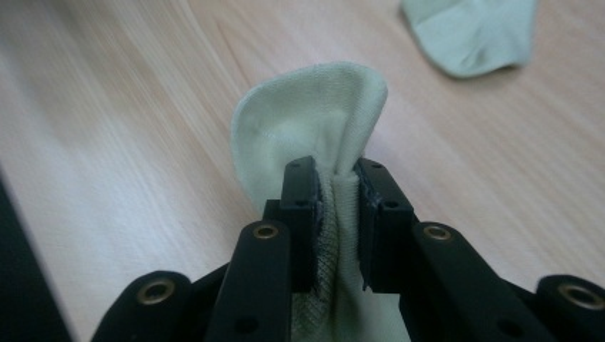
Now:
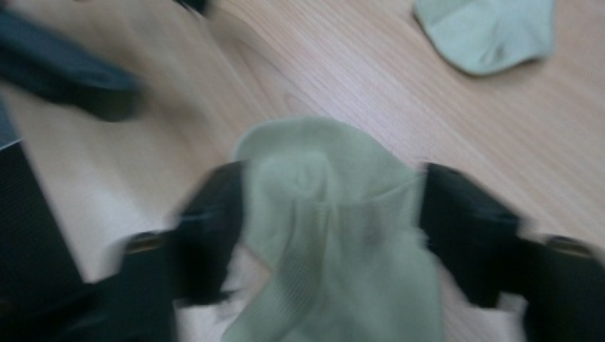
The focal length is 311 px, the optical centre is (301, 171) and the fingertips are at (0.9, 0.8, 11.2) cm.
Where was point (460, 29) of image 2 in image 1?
[445, 30]
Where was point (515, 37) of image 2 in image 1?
[497, 43]
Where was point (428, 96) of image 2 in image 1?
[410, 94]
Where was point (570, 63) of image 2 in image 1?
[544, 72]
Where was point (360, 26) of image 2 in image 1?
[347, 18]
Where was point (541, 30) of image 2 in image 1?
[521, 38]
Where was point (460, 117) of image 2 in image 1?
[439, 118]
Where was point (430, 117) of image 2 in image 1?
[410, 116]
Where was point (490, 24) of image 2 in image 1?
[473, 28]
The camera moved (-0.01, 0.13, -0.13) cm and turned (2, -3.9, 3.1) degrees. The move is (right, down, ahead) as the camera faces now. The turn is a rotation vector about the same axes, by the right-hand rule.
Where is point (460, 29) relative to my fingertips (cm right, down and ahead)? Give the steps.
Same point in image 1: (445, 30)
Lens distortion: small
Without the rotation = (445, 30) rotated by (-2, 3.9, -3.1) degrees = (461, 30)
Shift in x = 461 - 460 = 1 px, too small to triangulate
Depth by eye ≈ 18.1 cm
Right of the camera ≈ 9.4 cm
Down from the camera ≈ -8.4 cm
From the fingertips = (right, down, depth) - fingertips = (9.4, -8.4, 18.1) - (0.9, 0.8, 11.2) = (8.5, -9.2, 6.9) cm
Would the fingertips close on that exact spot? no
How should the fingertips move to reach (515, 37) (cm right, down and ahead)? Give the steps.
Same point in image 1: (497, 43)
Lens distortion: small
Without the rotation = (497, 43) rotated by (-2, 3.9, -3.1) degrees = (517, 39)
Shift in x = 517 - 515 = 2 px, too small to triangulate
Depth by eye ≈ 17.4 cm
Right of the camera ≈ 12.2 cm
Down from the camera ≈ -7.6 cm
From the fingertips = (right, down, depth) - fingertips = (12.2, -7.6, 17.4) - (0.9, 0.8, 11.2) = (11.3, -8.4, 6.2) cm
Would the fingertips close on that exact spot? no
